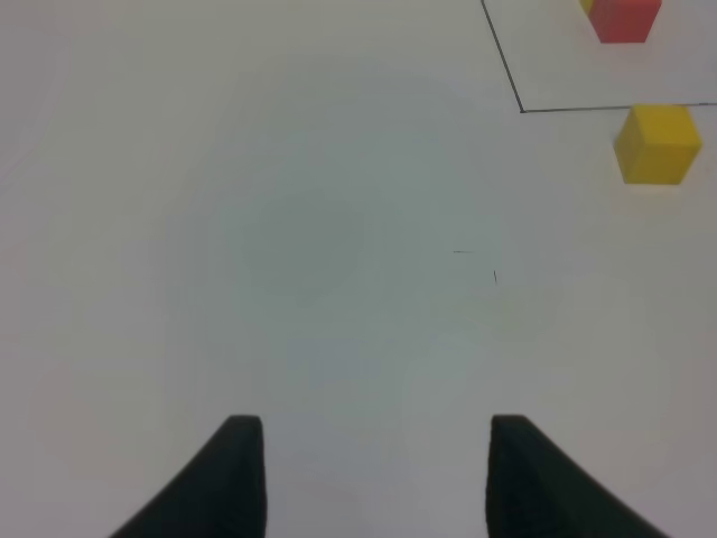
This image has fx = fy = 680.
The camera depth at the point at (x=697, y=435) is 30.0 cm.
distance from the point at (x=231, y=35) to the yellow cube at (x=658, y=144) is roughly 30.4 cm
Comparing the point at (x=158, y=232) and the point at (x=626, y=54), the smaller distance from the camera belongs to the point at (x=158, y=232).
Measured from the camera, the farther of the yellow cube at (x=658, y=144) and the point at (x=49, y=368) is the yellow cube at (x=658, y=144).
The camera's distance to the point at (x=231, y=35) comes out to 50.4 cm.
